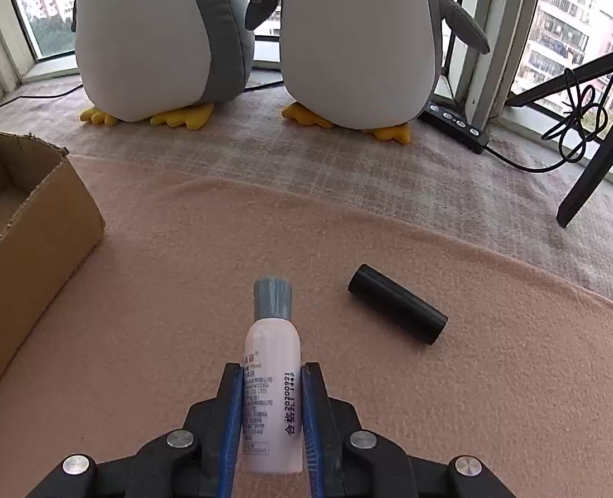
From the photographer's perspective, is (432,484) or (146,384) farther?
(146,384)

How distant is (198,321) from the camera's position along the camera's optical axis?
0.17 meters

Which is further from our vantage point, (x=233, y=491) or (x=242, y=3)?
(x=242, y=3)

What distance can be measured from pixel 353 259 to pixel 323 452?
131 millimetres

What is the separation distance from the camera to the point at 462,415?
14.1 centimetres

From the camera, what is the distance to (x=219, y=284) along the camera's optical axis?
0.18 m

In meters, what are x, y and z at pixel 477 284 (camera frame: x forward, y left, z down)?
(0.186, -0.102, 0.018)

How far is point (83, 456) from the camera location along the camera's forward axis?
56 millimetres

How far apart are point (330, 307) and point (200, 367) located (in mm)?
71

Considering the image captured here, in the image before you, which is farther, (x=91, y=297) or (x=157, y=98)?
(x=157, y=98)

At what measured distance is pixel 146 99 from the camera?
254 millimetres

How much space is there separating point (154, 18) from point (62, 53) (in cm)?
36.7

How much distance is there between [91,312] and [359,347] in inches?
5.87

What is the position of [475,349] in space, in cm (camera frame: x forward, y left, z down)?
(16.2, -9.1, 5.1)

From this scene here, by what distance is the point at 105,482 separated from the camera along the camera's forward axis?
55 millimetres

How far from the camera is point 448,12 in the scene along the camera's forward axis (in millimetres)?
184

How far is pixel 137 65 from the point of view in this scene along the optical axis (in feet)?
0.75

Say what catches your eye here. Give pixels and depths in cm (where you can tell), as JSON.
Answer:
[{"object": "power strip", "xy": [456, 119], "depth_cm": 27.7}, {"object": "black tripod", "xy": [605, 147]}, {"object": "small pale bottle", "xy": [272, 343], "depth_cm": 11.0}, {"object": "black cylinder", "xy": [396, 313], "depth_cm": 16.3}, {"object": "open cardboard box", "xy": [7, 254], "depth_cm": 12.3}]
